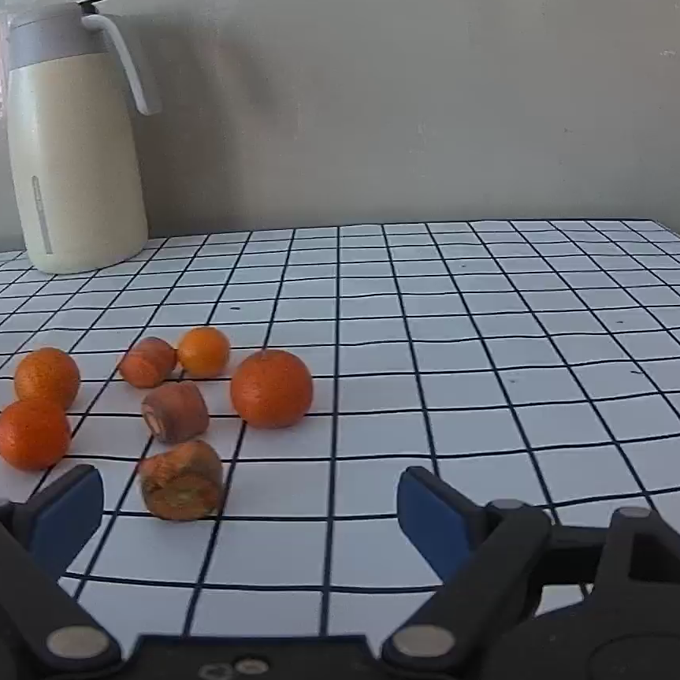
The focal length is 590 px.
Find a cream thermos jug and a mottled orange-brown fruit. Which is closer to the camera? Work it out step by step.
Cream thermos jug: at (72, 147), depth: about 53.1 cm
Mottled orange-brown fruit: at (273, 389), depth: about 29.1 cm
Depths: 29.1 < 53.1
Closer to the camera: mottled orange-brown fruit
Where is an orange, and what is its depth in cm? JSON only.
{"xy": [46, 371], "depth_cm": 32.0}
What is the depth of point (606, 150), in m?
0.573
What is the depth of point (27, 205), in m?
0.557
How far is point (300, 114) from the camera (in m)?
0.618
